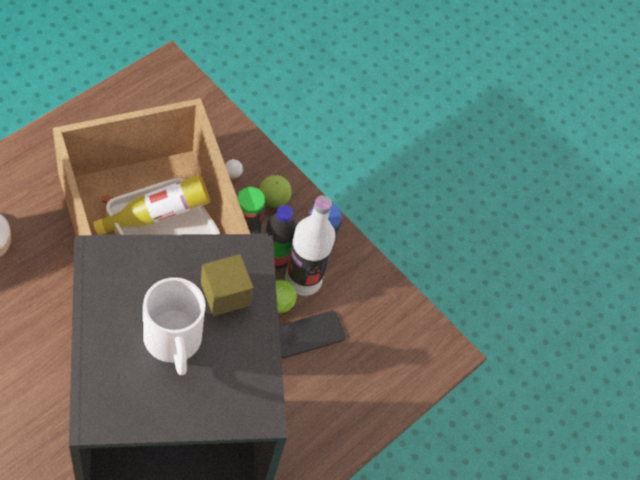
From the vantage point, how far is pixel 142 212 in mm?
2193

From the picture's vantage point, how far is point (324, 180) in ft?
11.441

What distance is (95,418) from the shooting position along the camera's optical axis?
141.2 cm

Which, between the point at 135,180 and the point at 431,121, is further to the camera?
the point at 431,121

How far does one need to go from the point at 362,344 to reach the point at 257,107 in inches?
60.39

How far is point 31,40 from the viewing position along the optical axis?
3602mm

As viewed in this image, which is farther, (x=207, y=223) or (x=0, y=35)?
(x=0, y=35)

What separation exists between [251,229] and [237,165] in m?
0.185

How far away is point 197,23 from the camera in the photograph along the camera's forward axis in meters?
3.729

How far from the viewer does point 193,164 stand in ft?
7.804

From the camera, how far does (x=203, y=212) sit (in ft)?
7.473

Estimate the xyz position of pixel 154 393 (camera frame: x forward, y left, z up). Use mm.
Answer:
(1439, 214, -198)

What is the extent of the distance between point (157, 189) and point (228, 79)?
55.17 inches

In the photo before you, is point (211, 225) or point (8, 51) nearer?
point (211, 225)

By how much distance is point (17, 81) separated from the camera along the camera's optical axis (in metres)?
3.516

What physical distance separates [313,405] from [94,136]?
690 millimetres

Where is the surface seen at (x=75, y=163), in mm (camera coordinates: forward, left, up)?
(2285, 502, 157)

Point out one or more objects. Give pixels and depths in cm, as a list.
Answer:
- phone (310, 333): 221.3 cm
- cube (226, 285): 147.0 cm
